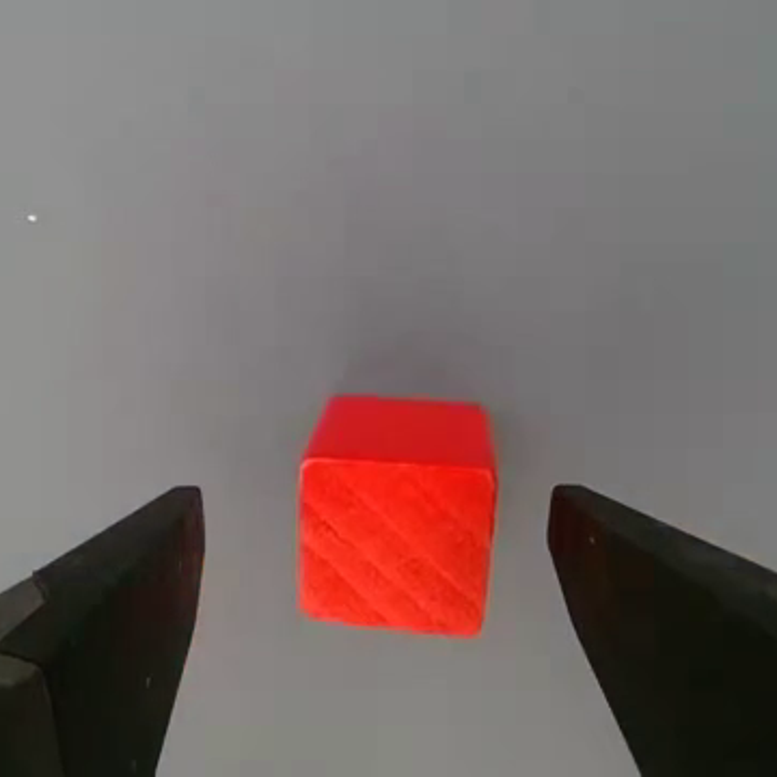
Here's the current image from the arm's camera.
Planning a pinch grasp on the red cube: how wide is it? roughly 1.2 inches
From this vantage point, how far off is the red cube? roughly 4.5 inches
